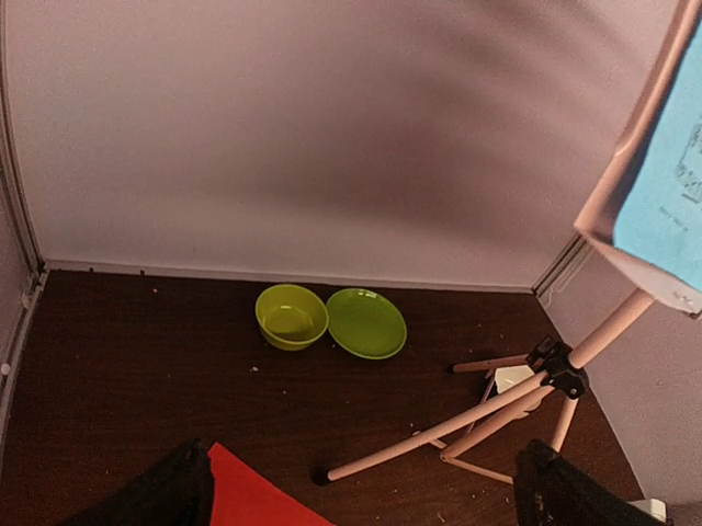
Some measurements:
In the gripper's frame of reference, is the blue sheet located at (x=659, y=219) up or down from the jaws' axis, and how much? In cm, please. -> 6.1 cm up.
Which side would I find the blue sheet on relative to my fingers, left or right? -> Right.
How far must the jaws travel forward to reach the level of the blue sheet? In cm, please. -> 4.6 cm.
